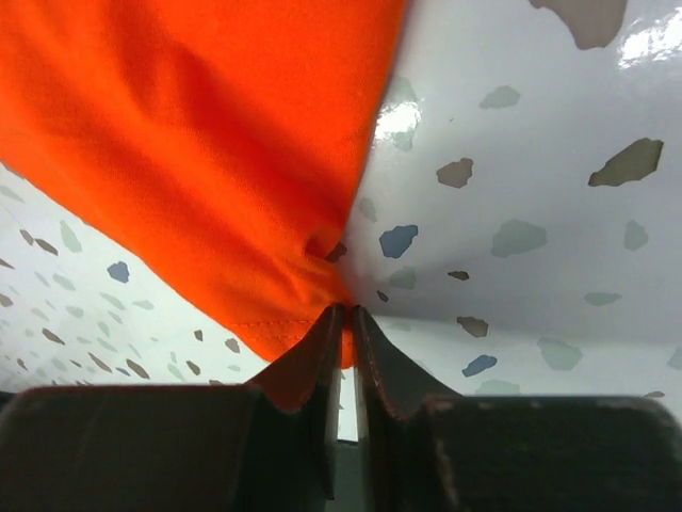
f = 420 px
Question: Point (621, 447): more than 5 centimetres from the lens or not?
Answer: nope

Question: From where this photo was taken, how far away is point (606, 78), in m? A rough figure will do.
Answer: 0.08 metres

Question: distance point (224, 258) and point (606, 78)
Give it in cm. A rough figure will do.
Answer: 12 centimetres

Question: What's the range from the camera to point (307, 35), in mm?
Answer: 100 millimetres

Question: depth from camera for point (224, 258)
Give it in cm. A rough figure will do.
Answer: 14 centimetres

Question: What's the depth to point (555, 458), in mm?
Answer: 30 millimetres

